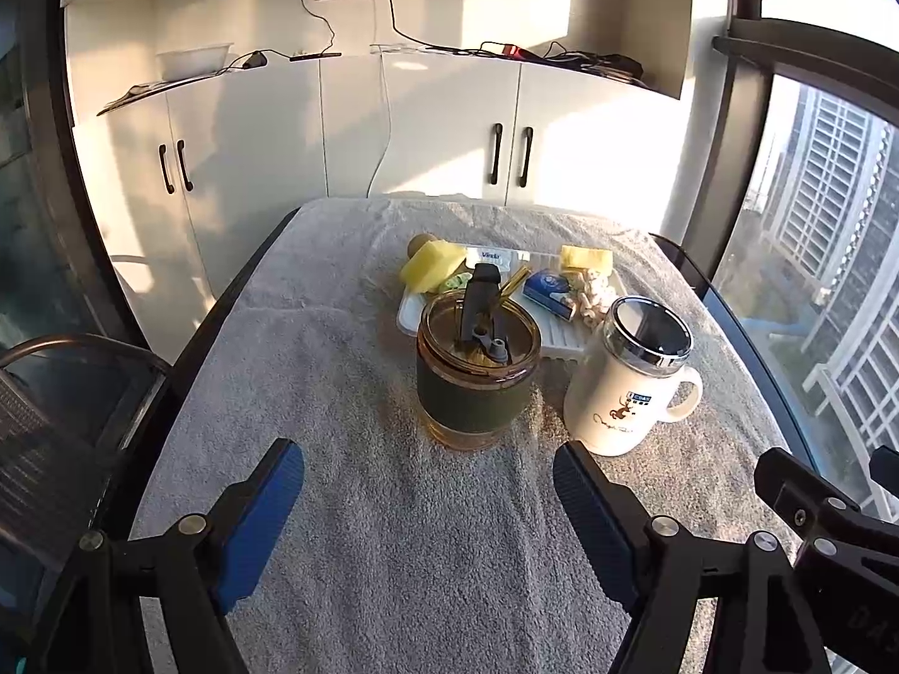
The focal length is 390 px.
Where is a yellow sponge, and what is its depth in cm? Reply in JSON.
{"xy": [434, 263], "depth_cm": 39.2}
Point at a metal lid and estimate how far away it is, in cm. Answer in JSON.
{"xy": [647, 337], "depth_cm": 25.7}
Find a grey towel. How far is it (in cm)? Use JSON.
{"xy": [430, 610], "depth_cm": 21.5}
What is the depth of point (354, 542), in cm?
25.0
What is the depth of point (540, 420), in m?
0.339
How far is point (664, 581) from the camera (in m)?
0.053
